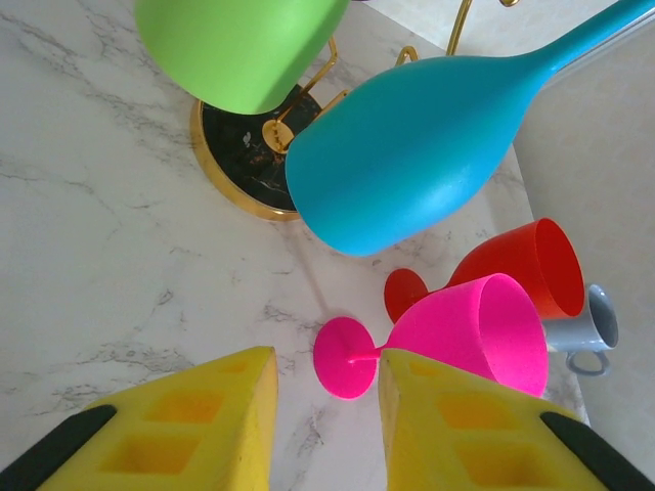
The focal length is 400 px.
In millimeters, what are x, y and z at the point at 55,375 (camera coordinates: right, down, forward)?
(-164, 80, 241)

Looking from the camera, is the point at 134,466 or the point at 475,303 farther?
the point at 475,303

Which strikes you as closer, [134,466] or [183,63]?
[134,466]

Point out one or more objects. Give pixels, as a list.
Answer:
- grey mug (594, 327)
- red glass (522, 261)
- pink glass (471, 331)

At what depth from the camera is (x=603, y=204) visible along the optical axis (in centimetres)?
67.5

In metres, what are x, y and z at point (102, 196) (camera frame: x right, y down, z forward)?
(-0.161, -0.034, 0.287)

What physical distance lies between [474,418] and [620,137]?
783 mm

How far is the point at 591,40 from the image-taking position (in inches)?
5.24

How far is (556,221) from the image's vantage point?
2.408ft

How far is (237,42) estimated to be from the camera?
16.3 centimetres

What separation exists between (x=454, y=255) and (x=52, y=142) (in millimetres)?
451

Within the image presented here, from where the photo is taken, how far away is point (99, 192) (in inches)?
11.28

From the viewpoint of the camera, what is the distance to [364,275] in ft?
1.38

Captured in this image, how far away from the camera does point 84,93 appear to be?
30.0cm

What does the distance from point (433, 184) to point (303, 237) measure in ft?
0.75

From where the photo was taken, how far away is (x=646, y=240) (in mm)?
627

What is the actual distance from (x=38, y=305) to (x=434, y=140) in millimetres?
250

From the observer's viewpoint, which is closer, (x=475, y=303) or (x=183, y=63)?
(x=183, y=63)
